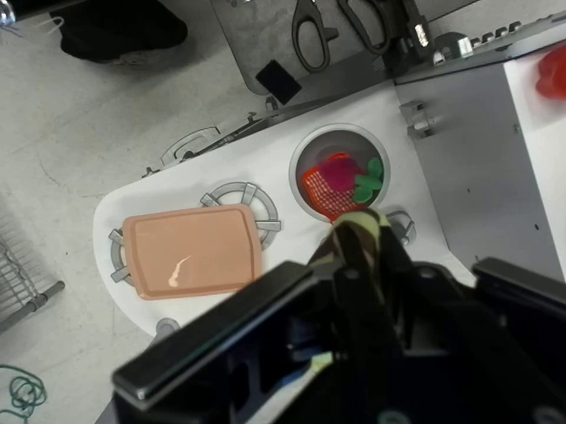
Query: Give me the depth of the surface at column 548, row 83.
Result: 27.6 cm.
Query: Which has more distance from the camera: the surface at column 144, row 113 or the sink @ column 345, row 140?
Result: The surface at column 144, row 113.
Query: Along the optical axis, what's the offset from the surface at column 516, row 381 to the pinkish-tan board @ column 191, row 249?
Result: 65.3 cm.
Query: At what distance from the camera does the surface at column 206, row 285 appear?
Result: 74.1 cm.
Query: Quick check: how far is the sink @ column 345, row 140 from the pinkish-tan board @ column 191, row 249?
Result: 31.3 cm.
